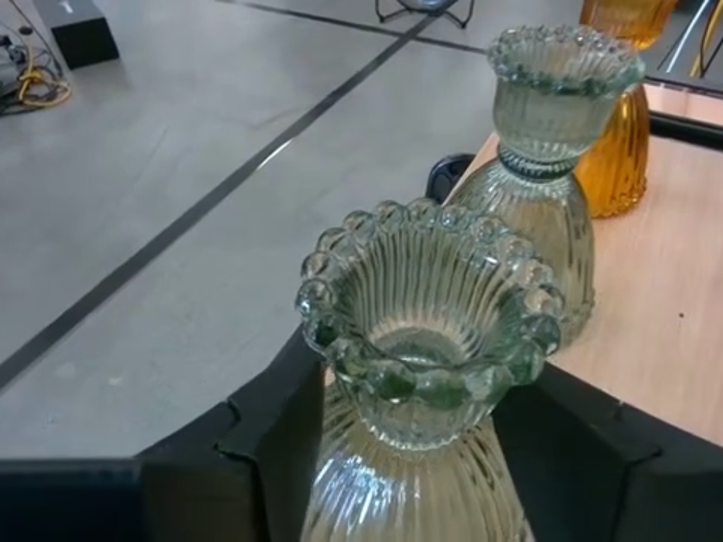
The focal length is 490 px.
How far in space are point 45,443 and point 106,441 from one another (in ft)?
0.467

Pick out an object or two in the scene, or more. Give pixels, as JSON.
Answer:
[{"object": "pale green holder", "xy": [427, 362]}]

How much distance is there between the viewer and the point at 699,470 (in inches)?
2.02

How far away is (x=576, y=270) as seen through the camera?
0.161m

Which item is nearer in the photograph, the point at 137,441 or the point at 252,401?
the point at 252,401

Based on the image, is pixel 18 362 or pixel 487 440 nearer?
pixel 487 440

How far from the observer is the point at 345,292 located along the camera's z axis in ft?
0.310

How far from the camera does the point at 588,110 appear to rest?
13.1 cm

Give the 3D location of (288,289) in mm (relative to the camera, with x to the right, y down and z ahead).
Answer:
(-211, 55, 1414)

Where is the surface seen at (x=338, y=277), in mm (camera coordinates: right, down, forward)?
(-4, 1, 92)

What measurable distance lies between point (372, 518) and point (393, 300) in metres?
0.048

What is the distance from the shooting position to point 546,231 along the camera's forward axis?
158mm

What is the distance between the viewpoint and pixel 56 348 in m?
1.304

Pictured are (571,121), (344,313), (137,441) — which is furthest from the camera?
(137,441)

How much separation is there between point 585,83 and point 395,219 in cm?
7.1

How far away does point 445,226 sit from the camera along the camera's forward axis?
9.8 cm

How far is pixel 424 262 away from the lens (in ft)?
0.331
